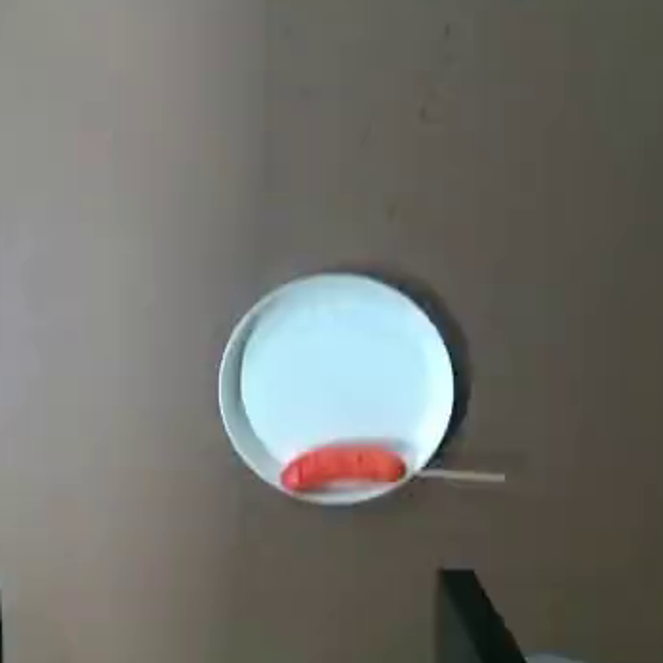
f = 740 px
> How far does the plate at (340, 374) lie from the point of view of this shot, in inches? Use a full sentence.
The camera sees the plate at (340, 374) at a depth of 23.3 inches.
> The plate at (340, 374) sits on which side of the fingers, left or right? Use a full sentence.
The lateral correction needed for the plate at (340, 374) is to the right.
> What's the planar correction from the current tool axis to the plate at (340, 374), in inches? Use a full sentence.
It's 2.7 inches to the right and 1.6 inches down in the gripper's frame.
